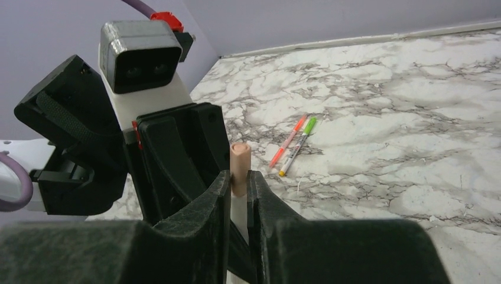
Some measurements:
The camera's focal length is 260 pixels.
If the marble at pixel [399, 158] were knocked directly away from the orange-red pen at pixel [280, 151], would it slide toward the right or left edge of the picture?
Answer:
right
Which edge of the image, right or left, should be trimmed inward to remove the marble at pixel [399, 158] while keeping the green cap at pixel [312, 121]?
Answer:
right
